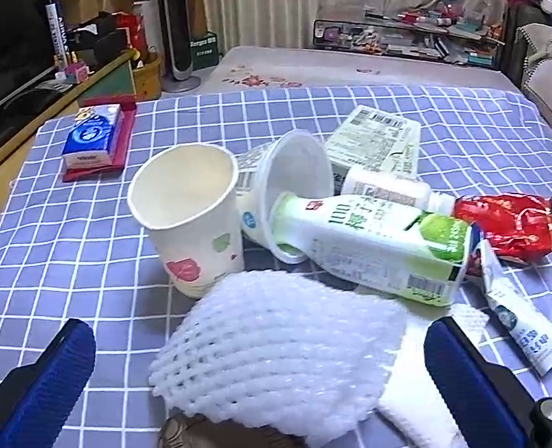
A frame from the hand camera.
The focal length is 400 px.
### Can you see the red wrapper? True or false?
true

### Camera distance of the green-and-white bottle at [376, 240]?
240 millimetres

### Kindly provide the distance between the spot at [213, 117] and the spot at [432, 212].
274 millimetres

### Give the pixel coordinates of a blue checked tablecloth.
[99, 305]

